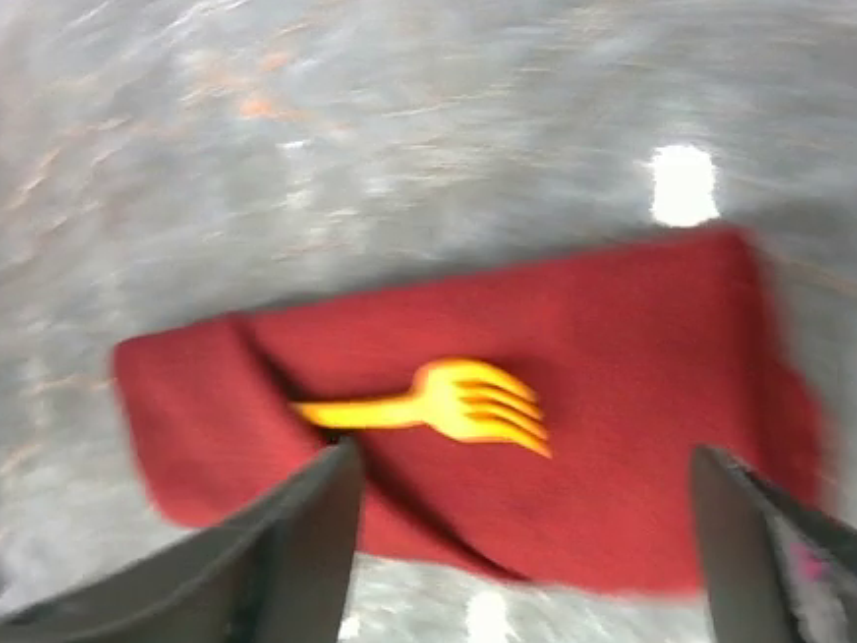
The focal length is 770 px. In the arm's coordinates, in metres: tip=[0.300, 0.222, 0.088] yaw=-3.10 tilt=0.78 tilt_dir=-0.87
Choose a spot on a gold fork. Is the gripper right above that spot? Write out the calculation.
Gold fork: at (470, 402)
Spot straight below the gripper: (612, 405)
Error right in the image ~ -0.041 m
Error up in the image ~ -0.007 m
Image right, in the arm's axes = (cos(yaw), sin(yaw)) = (cos(-3.10), sin(-3.10)) = (-0.999, -0.042)
Image up, in the arm's axes = (-sin(yaw), cos(yaw)) = (0.042, -0.999)
Move = error right * image right + error up * image up = -0.041 * (-0.999, -0.042) + (-0.007) * (0.042, -0.999) = (0.041, 0.009) m
Target = tip + move = (0.300, 0.222) + (0.041, 0.009) = (0.341, 0.231) m
Distance to move = sqrt(0.041**2 + 0.009**2) = 0.042 m
Lined up (within 0.02 m)? 0.042 >= 0.02, so no
